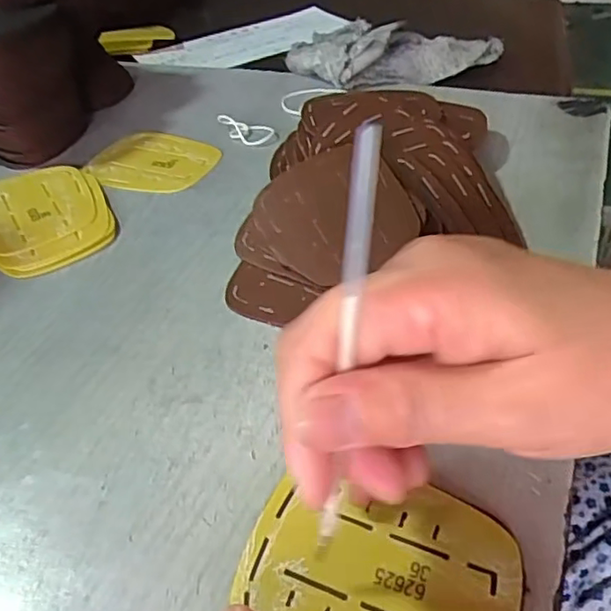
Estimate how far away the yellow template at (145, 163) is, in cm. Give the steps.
Opposite edges: (96, 155), (211, 170)
True size ≈ 7.9 cm
Apparent size = sqrt((211 - 96)^2 + (170 - 155)^2) = 116 px
Focal length ≈ 620 px
Distance from the camera = focal length * true size / apparent size = 620 * 7.9 / 116 = 42.2 cm
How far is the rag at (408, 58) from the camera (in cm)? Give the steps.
Opposite edges: (285, 58), (503, 46)
True size ≈ 17.6 cm
Apparent size = sqrt((503 - 285)^2 + (58 - 46)^2) = 218 px
Distance from the camera = focal length * true size / apparent size = 620 * 17.6 / 218 = 50.1 cm
